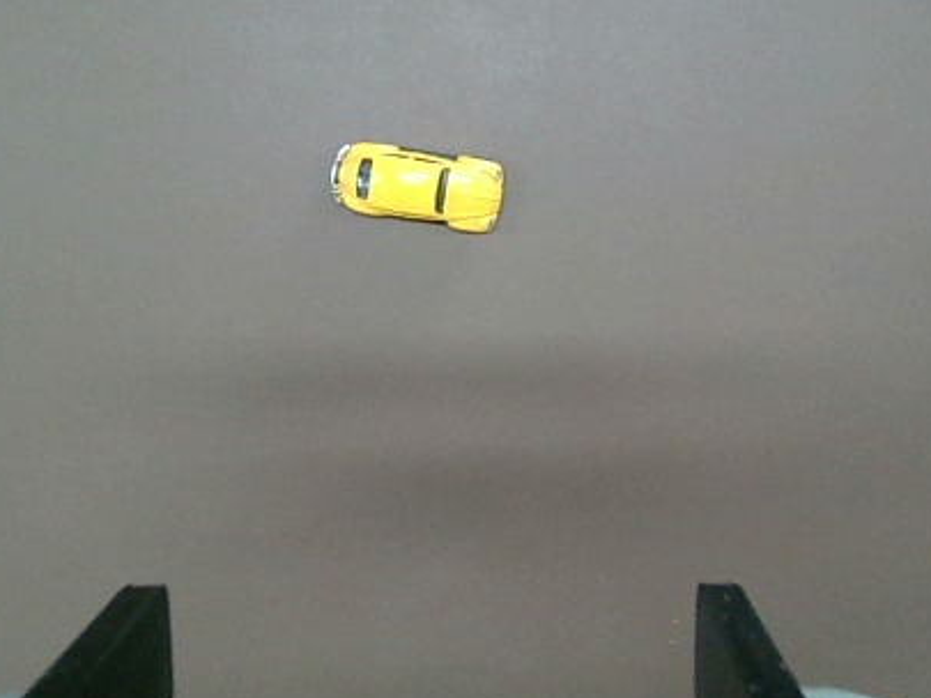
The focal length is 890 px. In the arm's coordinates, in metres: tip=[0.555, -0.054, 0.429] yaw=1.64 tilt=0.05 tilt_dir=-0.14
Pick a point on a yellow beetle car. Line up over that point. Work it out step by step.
Yellow beetle car: pixel (385, 182)
Spot straight below the gripper: (484, 265)
Error right in the image ≈ -0.060 m
Error up in the image ≈ 0.058 m
Image right, in the arm's axes = (cos(yaw), sin(yaw)) = (cos(1.64), sin(1.64)) = (-0.069, 0.998)
Image up, in the arm's axes = (-sin(yaw), cos(yaw)) = (-0.998, -0.069)
Move = error right · image right + error up · image up = -0.060 · (-0.069, 0.998) + 0.058 · (-0.998, -0.069) = (-0.054, -0.064) m
Goal = tip + move = (0.555, -0.054) + (-0.054, -0.064) = (0.501, -0.118) m
Distance to move = √((-0.054)² + (-0.064)²) = 0.084 m
Lined up already (within 0.02 m)? 0.084 ≥ 0.02, so no
